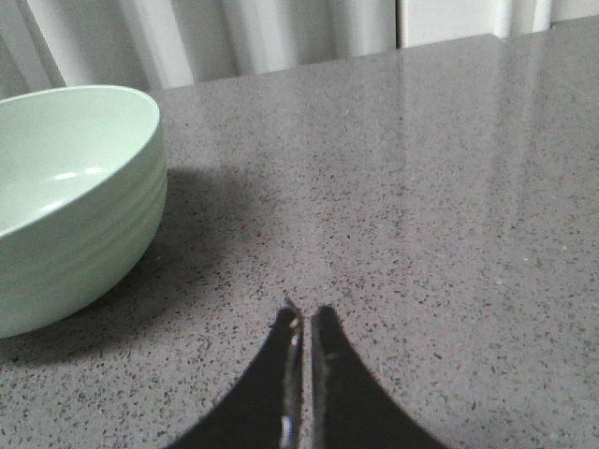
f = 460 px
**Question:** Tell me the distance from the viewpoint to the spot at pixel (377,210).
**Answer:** about 324 millimeters

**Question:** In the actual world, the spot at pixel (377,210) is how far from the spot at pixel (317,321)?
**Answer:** about 229 millimeters

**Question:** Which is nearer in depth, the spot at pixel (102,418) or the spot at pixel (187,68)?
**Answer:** the spot at pixel (102,418)

